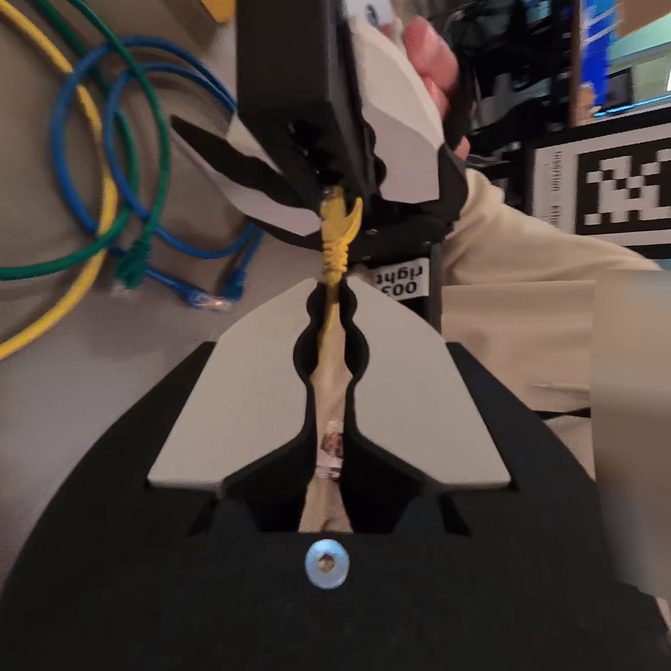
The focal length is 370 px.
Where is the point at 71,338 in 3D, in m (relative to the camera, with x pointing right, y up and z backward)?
(-0.156, -0.001, -0.216)

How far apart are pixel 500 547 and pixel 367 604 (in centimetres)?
2.2

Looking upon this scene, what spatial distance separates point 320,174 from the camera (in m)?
0.108

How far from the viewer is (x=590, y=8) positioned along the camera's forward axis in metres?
2.108

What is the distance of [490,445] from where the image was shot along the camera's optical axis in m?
0.071

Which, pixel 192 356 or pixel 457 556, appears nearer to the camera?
pixel 457 556

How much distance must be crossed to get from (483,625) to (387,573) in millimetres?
12

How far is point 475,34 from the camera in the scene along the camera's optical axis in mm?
2724

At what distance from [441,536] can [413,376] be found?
1.44 inches

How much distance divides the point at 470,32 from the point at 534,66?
745 millimetres

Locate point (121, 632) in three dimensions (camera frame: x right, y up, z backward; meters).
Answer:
(-0.025, -0.035, -0.045)

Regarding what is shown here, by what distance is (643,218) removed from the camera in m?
0.618

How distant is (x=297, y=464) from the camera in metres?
0.073

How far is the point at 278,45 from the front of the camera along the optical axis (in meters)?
0.076

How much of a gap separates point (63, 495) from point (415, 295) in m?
0.197

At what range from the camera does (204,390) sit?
0.267 feet

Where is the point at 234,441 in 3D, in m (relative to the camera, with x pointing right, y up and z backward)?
(-0.019, -0.020, -0.071)

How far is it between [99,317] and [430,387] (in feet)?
0.734

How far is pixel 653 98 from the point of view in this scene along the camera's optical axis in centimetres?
390.5
